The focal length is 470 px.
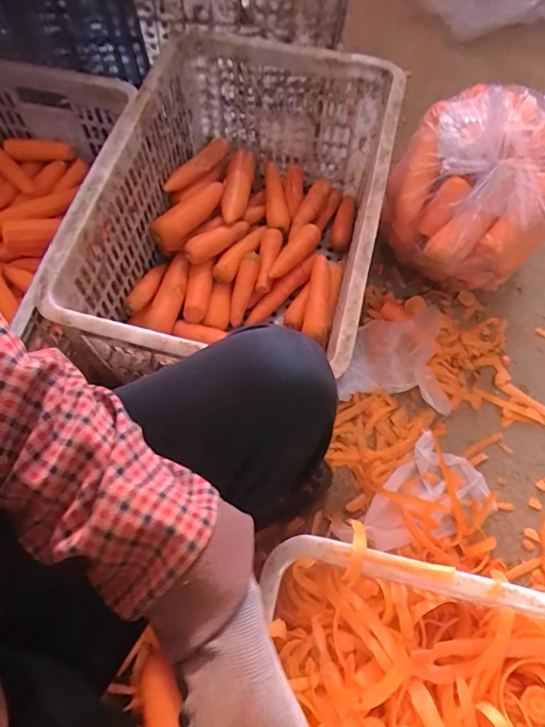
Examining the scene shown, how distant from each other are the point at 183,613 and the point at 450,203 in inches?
22.08

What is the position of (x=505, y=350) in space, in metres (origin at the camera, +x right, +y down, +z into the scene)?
(0.394, -0.022, 0.795)

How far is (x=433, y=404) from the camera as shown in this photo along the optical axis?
29.13 inches

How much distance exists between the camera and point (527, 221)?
0.596 meters

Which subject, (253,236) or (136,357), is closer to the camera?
(136,357)

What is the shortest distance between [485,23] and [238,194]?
80.0 centimetres

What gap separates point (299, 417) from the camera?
350 millimetres

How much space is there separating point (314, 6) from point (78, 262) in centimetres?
50.1

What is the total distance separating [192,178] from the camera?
756mm

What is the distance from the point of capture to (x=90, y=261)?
0.587m

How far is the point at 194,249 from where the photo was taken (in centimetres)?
72.1

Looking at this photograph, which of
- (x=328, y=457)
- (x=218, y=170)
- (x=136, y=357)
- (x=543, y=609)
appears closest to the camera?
(x=543, y=609)

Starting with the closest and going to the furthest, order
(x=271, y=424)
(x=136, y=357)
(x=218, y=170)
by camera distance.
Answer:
1. (x=271, y=424)
2. (x=136, y=357)
3. (x=218, y=170)

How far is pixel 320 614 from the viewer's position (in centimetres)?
47.3

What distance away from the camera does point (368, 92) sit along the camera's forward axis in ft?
2.304

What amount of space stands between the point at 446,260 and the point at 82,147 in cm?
60.3

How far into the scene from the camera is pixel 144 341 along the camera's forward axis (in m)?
0.506

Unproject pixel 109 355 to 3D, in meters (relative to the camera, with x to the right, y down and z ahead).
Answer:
(-0.208, -0.011, 0.599)

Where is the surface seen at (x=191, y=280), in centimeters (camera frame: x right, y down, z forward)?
(-12.6, -12.9, 73.0)

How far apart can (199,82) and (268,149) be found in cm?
14.9

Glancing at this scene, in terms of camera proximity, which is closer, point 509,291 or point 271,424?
point 271,424

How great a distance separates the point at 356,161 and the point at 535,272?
38.3 centimetres

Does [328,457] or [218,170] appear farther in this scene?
[218,170]
